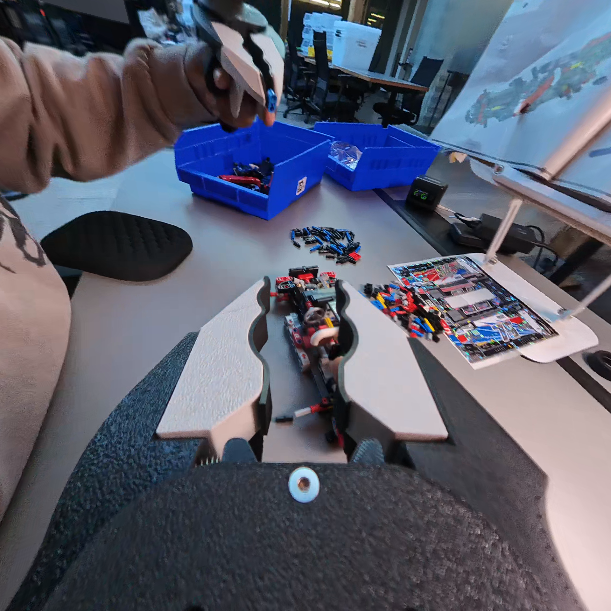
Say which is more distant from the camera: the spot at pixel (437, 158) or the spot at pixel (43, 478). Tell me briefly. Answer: The spot at pixel (437, 158) is further away.
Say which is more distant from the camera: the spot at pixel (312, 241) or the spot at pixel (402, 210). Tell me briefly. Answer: The spot at pixel (402, 210) is further away.
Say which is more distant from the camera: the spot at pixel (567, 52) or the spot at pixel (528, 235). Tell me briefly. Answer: The spot at pixel (528, 235) is further away.
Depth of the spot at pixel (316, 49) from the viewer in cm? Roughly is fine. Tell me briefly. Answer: The depth is 284 cm.
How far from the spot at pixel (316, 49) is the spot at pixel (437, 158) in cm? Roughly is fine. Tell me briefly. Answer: I'd say 213 cm.
